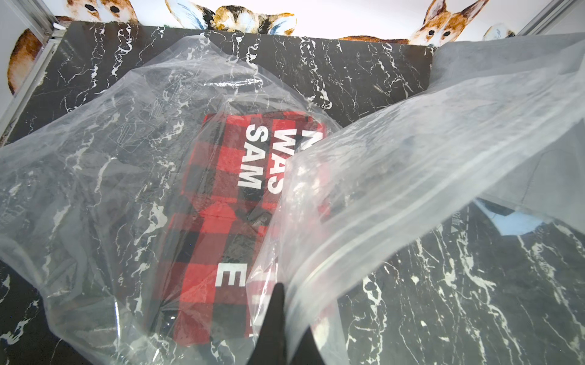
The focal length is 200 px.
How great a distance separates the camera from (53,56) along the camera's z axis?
1.268 ft

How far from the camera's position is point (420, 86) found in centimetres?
47.0

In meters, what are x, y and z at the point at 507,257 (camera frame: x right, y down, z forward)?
(0.353, 0.119, 0.327)

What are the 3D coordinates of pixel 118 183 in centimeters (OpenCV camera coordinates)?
(-24.8, 0.8, 30.4)

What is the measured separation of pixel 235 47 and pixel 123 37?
0.230 meters

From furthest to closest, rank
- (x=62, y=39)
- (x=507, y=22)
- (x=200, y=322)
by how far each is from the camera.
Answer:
(x=507, y=22), (x=62, y=39), (x=200, y=322)

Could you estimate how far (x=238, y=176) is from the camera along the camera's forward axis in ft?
1.067

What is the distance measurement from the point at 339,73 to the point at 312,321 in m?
0.478

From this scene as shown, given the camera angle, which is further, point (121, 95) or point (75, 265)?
point (121, 95)

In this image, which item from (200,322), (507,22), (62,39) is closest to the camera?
(200,322)

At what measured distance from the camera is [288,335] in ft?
0.218

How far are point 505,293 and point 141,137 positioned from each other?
23.95 inches

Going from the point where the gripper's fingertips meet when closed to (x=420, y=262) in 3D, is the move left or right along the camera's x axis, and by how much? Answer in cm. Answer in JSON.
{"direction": "right", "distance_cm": 20.2}

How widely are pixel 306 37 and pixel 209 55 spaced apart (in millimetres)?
231

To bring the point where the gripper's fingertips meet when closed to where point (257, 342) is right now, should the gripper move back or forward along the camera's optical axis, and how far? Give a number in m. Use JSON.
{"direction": "back", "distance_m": 0.032}

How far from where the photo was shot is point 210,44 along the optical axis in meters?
0.446

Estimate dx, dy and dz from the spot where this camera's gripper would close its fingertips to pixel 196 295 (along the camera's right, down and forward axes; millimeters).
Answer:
(-113, 88, 162)

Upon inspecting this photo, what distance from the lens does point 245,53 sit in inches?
17.64

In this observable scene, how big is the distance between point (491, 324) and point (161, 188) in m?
0.506

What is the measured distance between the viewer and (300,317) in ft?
0.237

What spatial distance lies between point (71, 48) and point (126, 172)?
30.2 cm

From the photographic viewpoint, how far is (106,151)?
1.055 feet

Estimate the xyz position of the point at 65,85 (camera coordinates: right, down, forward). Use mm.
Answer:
(-391, -154, 362)

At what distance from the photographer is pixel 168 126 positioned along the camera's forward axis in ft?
1.151

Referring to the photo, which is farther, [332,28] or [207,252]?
[332,28]

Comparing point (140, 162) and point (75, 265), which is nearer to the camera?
point (75, 265)

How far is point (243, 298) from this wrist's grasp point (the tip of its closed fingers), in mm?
199
